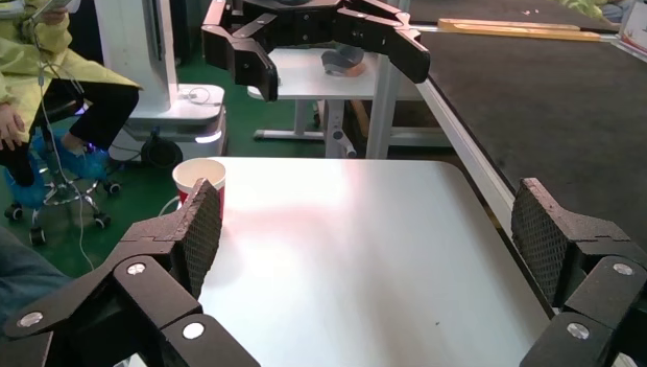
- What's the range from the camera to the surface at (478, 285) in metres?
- 0.72 meters
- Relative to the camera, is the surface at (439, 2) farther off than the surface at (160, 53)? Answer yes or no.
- no
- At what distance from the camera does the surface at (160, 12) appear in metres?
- 2.04 meters
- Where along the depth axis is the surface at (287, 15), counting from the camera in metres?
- 0.34 meters
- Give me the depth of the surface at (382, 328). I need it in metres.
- 0.64 meters
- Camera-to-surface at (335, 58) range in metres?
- 1.56 meters
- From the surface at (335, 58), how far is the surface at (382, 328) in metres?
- 1.11 meters
